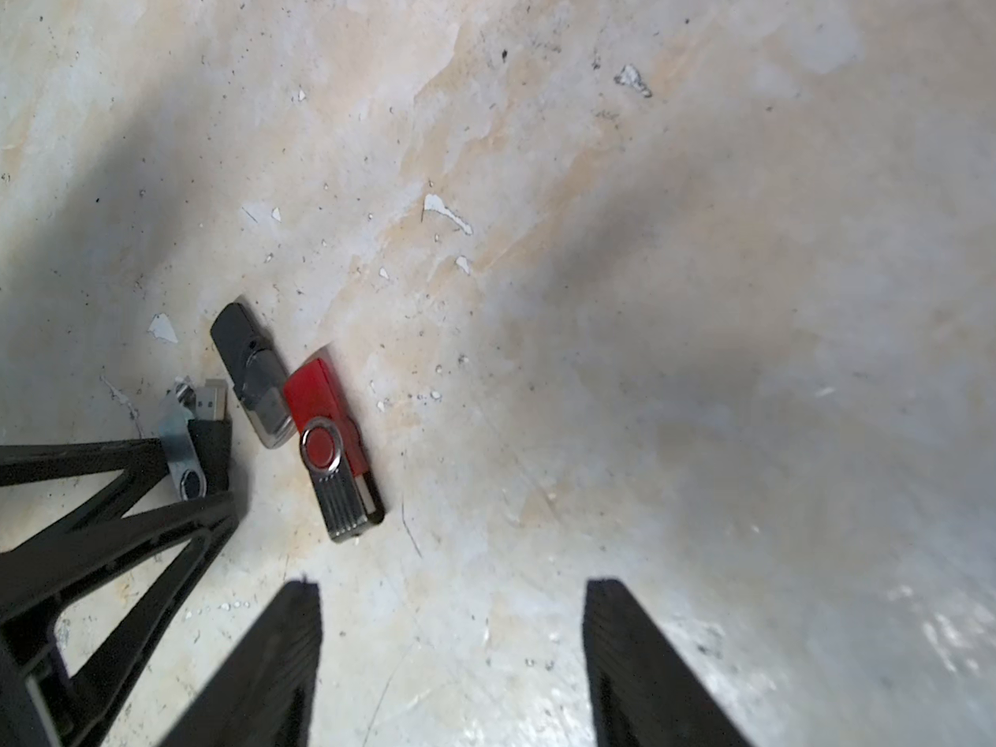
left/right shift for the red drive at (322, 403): 40 mm to the left.
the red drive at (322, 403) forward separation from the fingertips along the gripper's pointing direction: 85 mm.
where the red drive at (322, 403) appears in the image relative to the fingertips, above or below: Above.
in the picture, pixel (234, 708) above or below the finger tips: Below.
